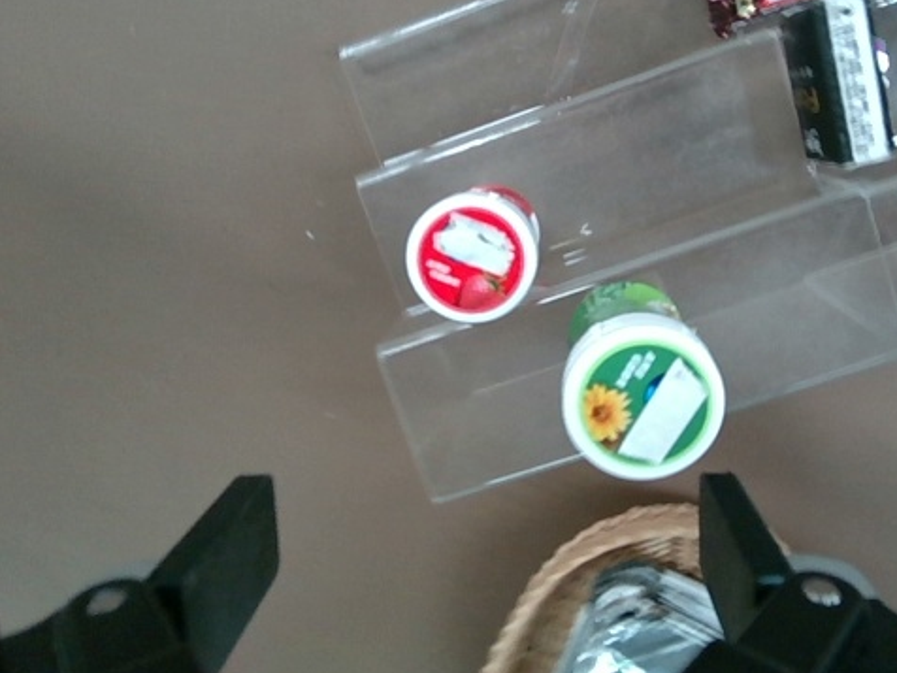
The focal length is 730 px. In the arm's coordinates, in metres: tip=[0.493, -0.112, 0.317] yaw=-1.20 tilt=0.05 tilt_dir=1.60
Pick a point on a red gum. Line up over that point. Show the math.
Red gum: pixel (473, 251)
Where the gripper would land: (535, 302)
Error right in the picture ≈ -0.023 m
Error up in the picture ≈ 0.028 m
Picture right, in the arm's axes = (cos(yaw), sin(yaw)) = (cos(-1.20), sin(-1.20)) = (0.362, -0.932)
Picture up, in the arm's axes = (-sin(yaw), cos(yaw)) = (0.932, 0.362)
Move = error right × picture right + error up × picture up = -0.023 × (0.362, -0.932) + 0.028 × (0.932, 0.362) = (0.018, 0.032) m
New position = tip + move = (0.493, -0.112) + (0.018, 0.032) = (0.511, -0.080) m
Distance to move = √(0.018² + 0.032²) = 0.037 m
Lined up before the move (within 0.02 m)? 0.037 ≥ 0.02, so no
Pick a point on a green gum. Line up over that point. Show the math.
Green gum: pixel (643, 389)
Where the gripper would land: (535, 302)
Error right in the picture ≈ 0.041 m
Error up in the picture ≈ -0.011 m
Picture right, in the arm's axes = (cos(yaw), sin(yaw)) = (cos(-1.20), sin(-1.20)) = (0.362, -0.932)
Picture up, in the arm's axes = (-sin(yaw), cos(yaw)) = (0.932, 0.362)
Move = error right × picture right + error up × picture up = 0.041 × (0.362, -0.932) + (-0.011) × (0.932, 0.362) = (0.005, -0.042) m
New position = tip + move = (0.493, -0.112) + (0.005, -0.042) = (0.498, -0.154) m
Distance to move = √(0.005² + (-0.042)²) = 0.042 m
Lined up before the move (within 0.02 m)? 0.042 ≥ 0.02, so no
